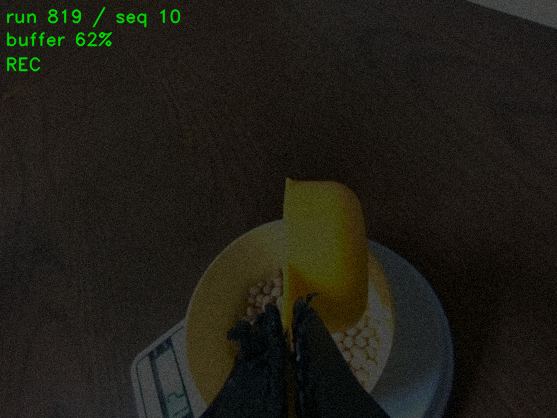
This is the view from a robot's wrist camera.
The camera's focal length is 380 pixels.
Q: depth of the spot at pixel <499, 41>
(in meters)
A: ~0.365 metres
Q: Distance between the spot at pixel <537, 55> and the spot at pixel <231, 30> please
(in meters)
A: ~0.413 metres
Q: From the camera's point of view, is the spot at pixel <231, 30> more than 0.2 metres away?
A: Yes
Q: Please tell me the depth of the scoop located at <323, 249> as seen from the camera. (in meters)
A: ~0.130 metres
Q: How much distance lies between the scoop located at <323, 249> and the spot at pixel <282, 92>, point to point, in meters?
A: ~0.351 metres
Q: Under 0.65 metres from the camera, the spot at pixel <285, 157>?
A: Yes
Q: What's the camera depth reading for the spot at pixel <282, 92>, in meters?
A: ~0.446 metres
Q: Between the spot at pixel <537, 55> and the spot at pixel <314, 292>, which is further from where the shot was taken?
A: The spot at pixel <537, 55>
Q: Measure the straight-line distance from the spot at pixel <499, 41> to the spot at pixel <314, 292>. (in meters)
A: ~0.367 metres
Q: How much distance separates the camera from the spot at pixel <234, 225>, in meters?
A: ~0.359 metres
